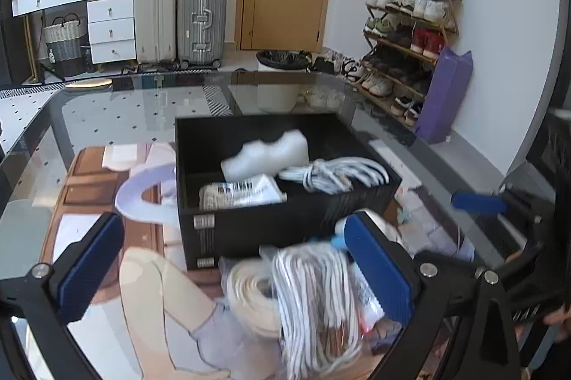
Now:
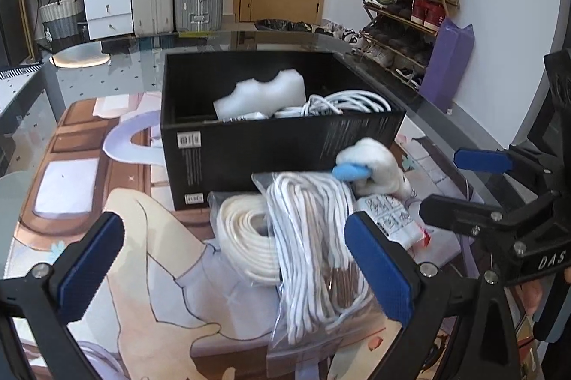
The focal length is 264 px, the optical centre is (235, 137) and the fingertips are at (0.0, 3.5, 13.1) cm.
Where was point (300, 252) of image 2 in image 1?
[299, 317]
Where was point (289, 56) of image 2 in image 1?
[293, 117]
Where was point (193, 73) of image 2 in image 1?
[202, 135]
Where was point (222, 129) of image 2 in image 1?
[233, 213]
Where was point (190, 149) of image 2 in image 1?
[205, 229]
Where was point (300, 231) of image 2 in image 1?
[300, 300]
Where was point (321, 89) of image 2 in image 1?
[323, 146]
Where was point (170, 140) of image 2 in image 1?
[187, 221]
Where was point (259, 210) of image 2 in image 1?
[264, 275]
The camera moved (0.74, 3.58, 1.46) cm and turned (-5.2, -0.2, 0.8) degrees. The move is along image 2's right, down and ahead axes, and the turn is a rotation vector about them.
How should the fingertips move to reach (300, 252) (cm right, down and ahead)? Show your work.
In image 1: (299, 317)
Lens distortion: too large to triangulate
Estimated depth ~ 11.7 cm
Right of the camera ~ 3.1 cm
Down from the camera ~ 5.6 cm
Offset = (right, down, depth) - fingertips = (3.1, 5.6, 11.7) - (0.0, 3.5, 13.1) = (3.1, 2.1, -1.4) cm
Between the fingers? maybe
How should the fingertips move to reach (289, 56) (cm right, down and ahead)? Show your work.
In image 1: (293, 117)
Lens distortion: too large to triangulate
Estimated depth ~ 25.0 cm
Right of the camera ~ 5.4 cm
Down from the camera ~ -8.0 cm
Offset = (right, down, depth) - fingertips = (5.4, -8.0, 25.0) - (0.0, 3.5, 13.1) = (5.4, -11.5, 11.9) cm
Between the fingers? no
